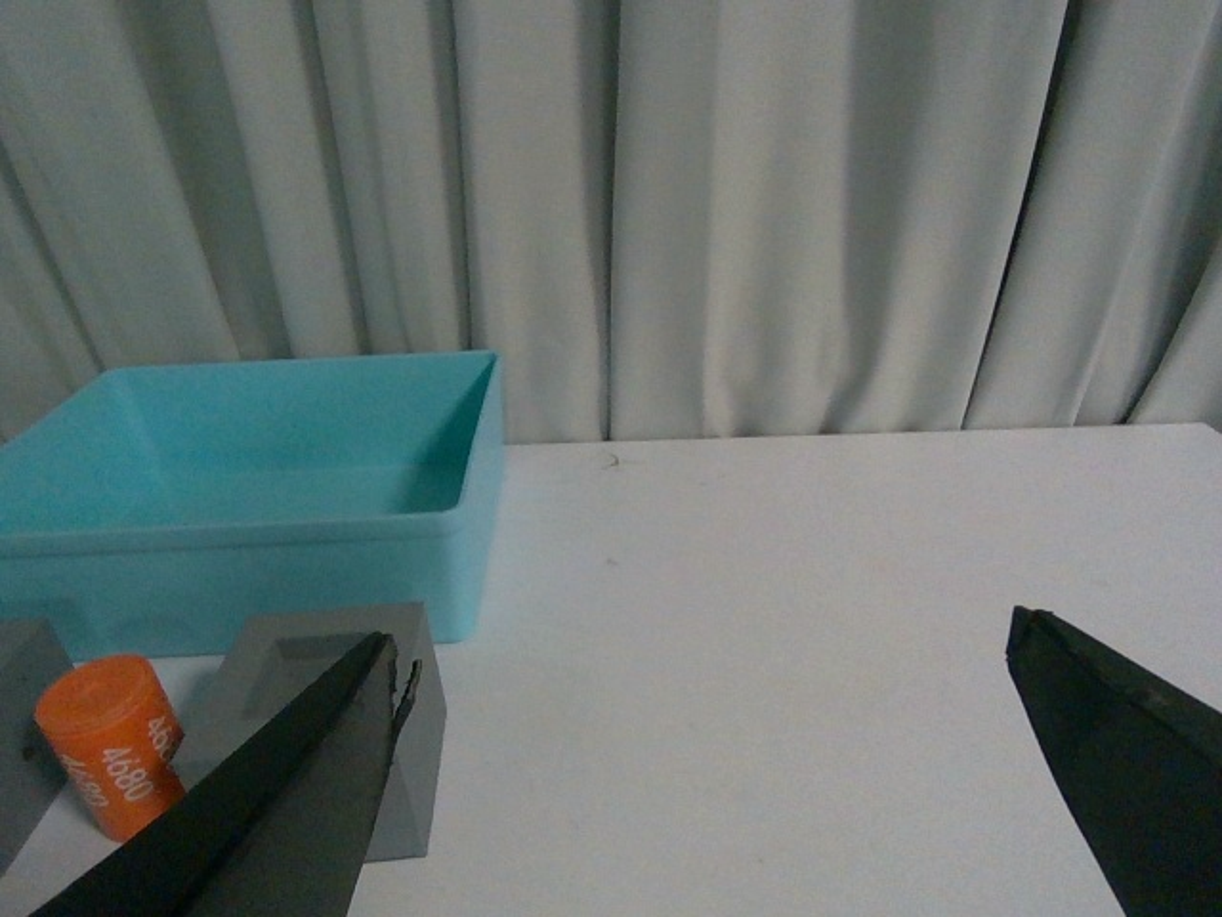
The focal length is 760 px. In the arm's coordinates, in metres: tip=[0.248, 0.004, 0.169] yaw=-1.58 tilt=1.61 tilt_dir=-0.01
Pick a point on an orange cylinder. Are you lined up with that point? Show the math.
Orange cylinder: pixel (109, 742)
Going straight down, the gripper lands: below the picture
Gap right in the picture ≈ -0.233 m
Gap up in the picture ≈ 0.157 m
Picture right, in the arm's axes = (cos(yaw), sin(yaw)) = (cos(-1.58), sin(-1.58)) = (-0.009, -1.000)
Picture up, in the arm's axes = (-sin(yaw), cos(yaw)) = (1.000, -0.009)
Move = gap right * picture right + gap up * picture up = -0.233 * (-0.009, -1.000) + 0.157 * (1.000, -0.009) = (0.159, 0.232) m
Goal = tip + move = (0.248, 0.004) + (0.159, 0.232) = (0.407, 0.236) m
Distance to move = sqrt(0.159^2 + 0.232^2) = 0.281 m
Lined up (within 0.02 m)? 0.281 >= 0.02, so no
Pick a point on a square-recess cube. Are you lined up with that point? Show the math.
Square-recess cube: pixel (405, 780)
Going straight down, the gripper lands: below the picture
Gap right in the picture ≈ -0.103 m
Gap up in the picture ≈ 0.148 m
Picture right, in the arm's axes = (cos(yaw), sin(yaw)) = (cos(-1.58), sin(-1.58)) = (-0.009, -1.000)
Picture up, in the arm's axes = (-sin(yaw), cos(yaw)) = (1.000, -0.009)
Move = gap right * picture right + gap up * picture up = -0.103 * (-0.009, -1.000) + 0.148 * (1.000, -0.009) = (0.149, 0.102) m
Goal = tip + move = (0.248, 0.004) + (0.149, 0.102) = (0.397, 0.106) m
Distance to move = sqrt(0.149^2 + 0.102^2) = 0.181 m
Lined up (within 0.02 m)? 0.181 >= 0.02, so no
